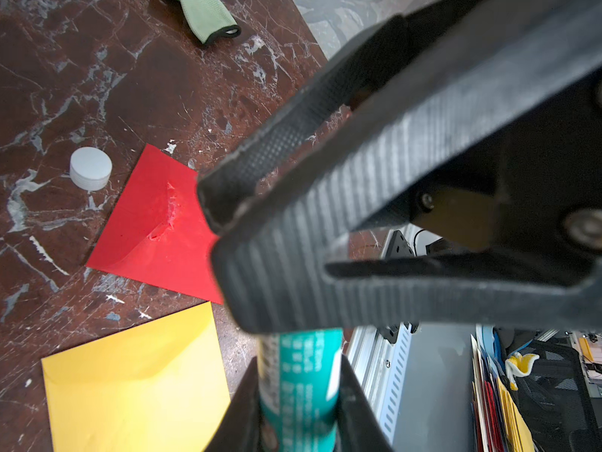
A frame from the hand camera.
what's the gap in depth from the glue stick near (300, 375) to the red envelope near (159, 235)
15.7 cm
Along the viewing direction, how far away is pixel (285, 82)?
40.0 cm
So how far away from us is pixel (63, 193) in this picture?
18.3 cm
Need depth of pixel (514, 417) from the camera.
50.2 cm
